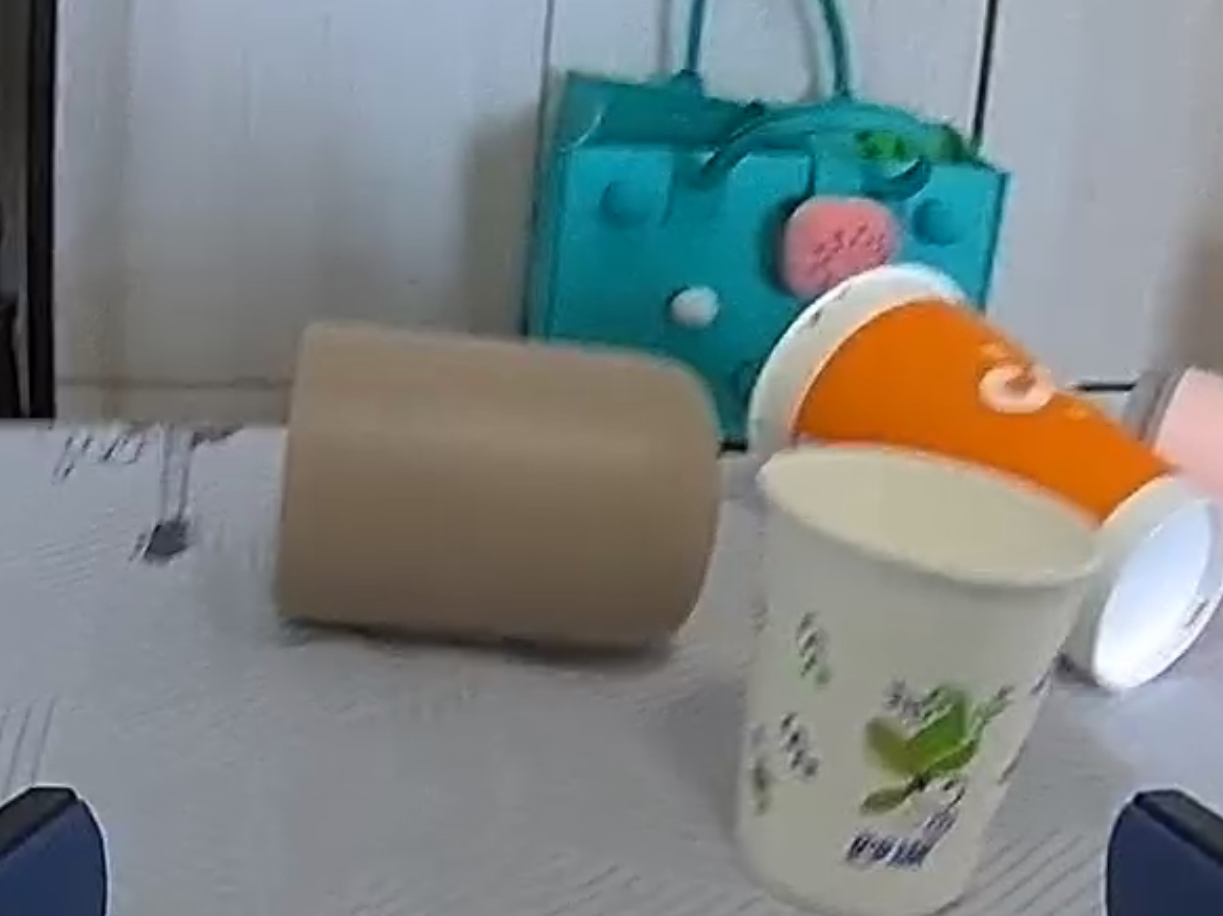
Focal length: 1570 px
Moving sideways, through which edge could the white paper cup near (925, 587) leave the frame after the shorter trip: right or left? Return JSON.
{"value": "right"}
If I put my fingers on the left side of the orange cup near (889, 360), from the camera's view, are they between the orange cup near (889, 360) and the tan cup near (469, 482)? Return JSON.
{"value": "yes"}
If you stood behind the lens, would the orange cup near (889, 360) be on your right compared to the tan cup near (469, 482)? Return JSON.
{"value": "yes"}
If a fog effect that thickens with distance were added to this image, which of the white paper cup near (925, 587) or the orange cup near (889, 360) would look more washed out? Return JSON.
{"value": "the orange cup"}
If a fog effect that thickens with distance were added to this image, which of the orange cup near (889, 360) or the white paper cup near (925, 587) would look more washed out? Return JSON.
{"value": "the orange cup"}
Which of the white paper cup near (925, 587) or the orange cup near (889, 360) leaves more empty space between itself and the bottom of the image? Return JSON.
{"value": "the orange cup"}
